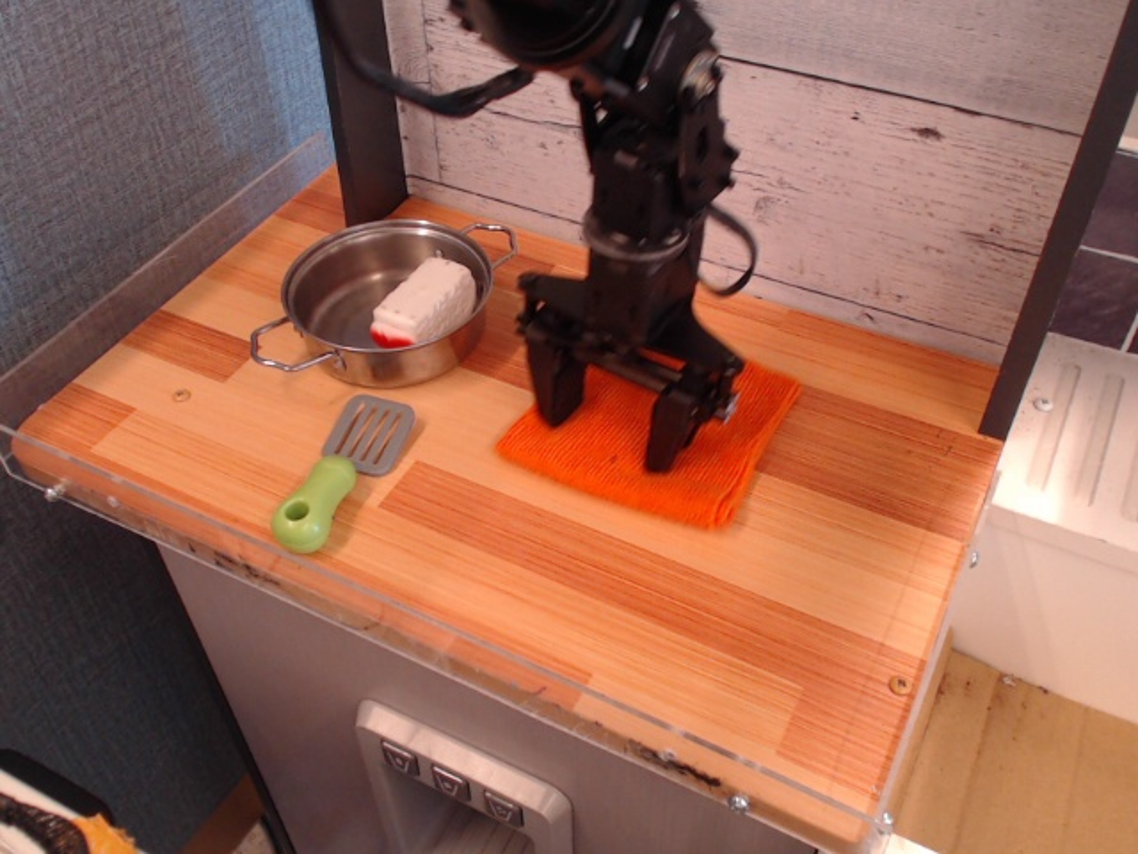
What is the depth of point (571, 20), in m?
0.277
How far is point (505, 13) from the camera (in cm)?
28.3
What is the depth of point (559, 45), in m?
0.282
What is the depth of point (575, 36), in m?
0.281
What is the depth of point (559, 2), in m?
0.269
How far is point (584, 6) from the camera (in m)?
0.276
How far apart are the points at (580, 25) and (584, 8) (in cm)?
0.4
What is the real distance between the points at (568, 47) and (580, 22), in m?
0.009
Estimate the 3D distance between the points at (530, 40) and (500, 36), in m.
0.009
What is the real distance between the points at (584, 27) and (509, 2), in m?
0.020
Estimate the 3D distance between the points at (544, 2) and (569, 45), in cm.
2.1
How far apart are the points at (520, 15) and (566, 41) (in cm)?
1.4
